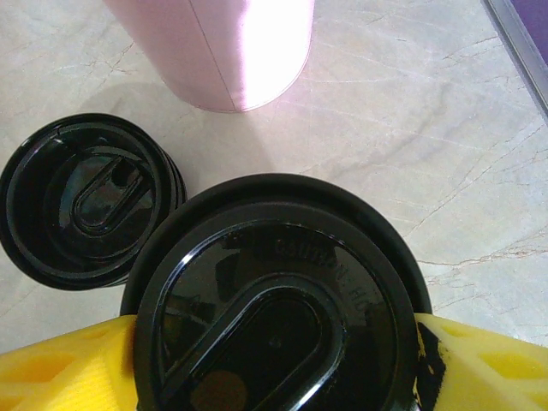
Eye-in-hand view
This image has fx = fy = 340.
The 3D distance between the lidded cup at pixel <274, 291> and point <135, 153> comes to 13 centimeters.
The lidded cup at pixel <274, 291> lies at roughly 8 centimeters from the camera.
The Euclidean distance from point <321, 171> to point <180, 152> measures 9 centimeters.
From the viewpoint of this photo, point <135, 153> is 18 centimeters away.
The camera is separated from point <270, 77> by 19 centimeters.
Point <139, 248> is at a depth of 16 centimeters.
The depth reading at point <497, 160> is 20 centimeters.
